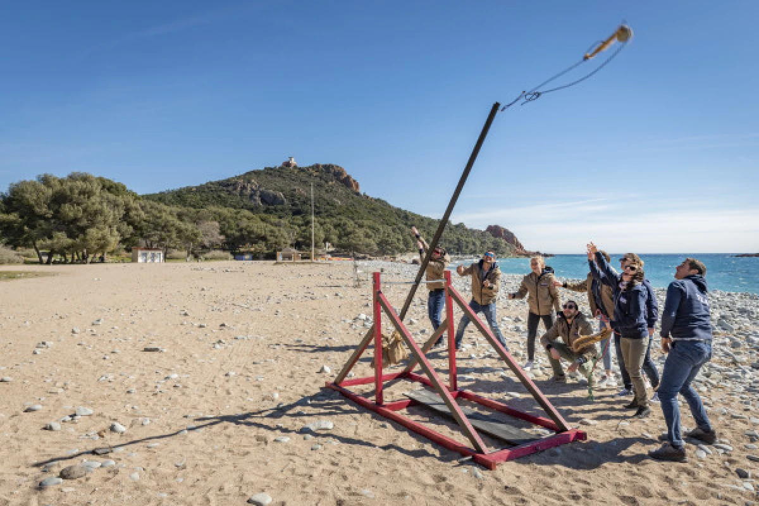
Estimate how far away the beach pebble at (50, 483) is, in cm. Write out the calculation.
Opposite edges: (38, 486), (62, 479)
Physical span ≈ 24.7 cm
Span in pixels = √((62 − 38)² + (486 − 479)²) = 25 px
Focal length ≈ 430 px
Depth = focal length × physical span / span in pixels = 430 × 24.7 / 25 = 424.8 cm
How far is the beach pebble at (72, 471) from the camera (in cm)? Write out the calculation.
Opposite edges: (59, 473), (86, 471)
Physical span ≈ 28.1 cm
Span in pixels = √((86 − 59)² + (473 − 471)²) = 27 px
Depth = focal length × physical span / span in pixels = 430 × 28.1 / 27 = 447.5 cm
